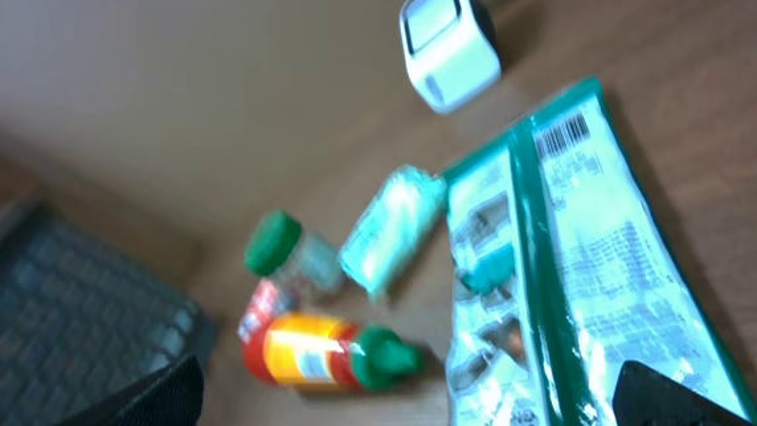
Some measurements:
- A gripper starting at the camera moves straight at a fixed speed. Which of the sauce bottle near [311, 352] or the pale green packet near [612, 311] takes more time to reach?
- The sauce bottle.
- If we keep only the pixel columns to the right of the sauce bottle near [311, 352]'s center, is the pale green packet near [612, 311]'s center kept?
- Yes.
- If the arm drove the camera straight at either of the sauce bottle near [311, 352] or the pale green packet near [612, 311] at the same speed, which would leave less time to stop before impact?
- The pale green packet.
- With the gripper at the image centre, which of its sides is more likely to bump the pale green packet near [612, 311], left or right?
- Right.
